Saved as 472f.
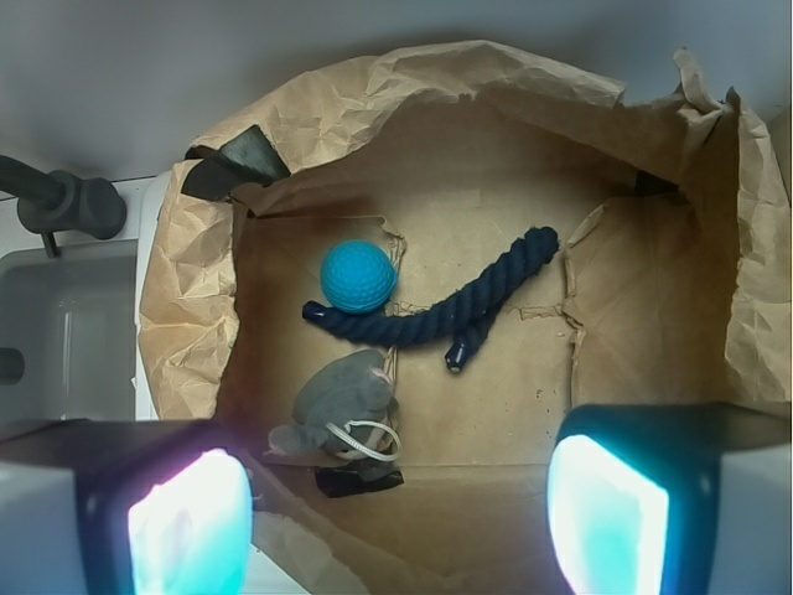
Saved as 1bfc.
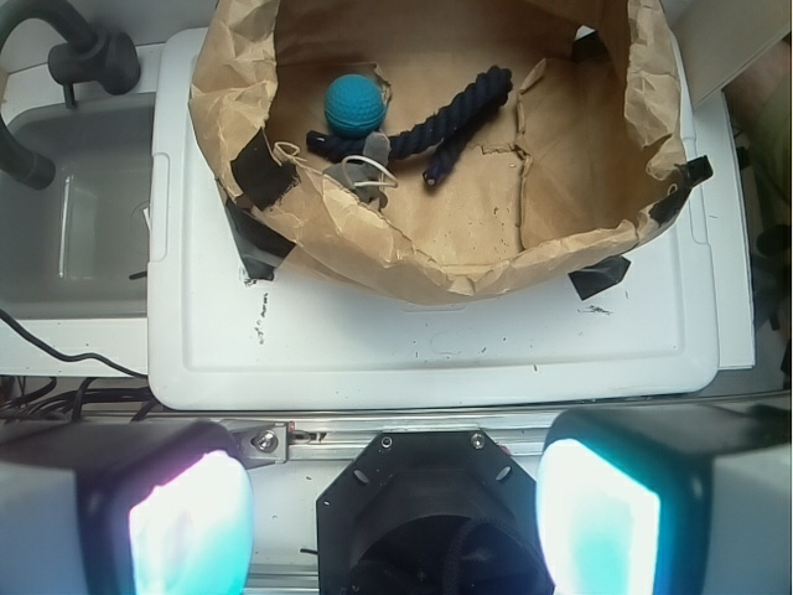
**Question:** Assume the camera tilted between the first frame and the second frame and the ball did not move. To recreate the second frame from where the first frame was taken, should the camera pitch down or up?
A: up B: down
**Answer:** B

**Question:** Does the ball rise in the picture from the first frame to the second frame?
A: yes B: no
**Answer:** A

